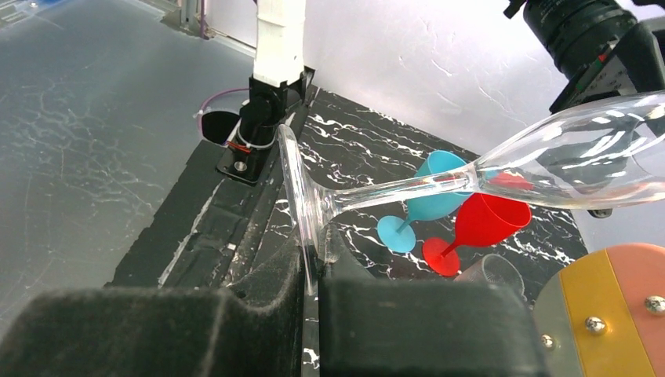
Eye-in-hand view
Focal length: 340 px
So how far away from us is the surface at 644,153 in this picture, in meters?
~0.143 m
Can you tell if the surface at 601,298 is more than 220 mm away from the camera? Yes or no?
yes
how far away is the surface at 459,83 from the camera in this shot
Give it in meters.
~0.781 m
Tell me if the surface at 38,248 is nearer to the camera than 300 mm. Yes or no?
no
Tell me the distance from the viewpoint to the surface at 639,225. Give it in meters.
~0.706 m
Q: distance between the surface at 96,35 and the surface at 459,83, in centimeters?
~76.0 cm
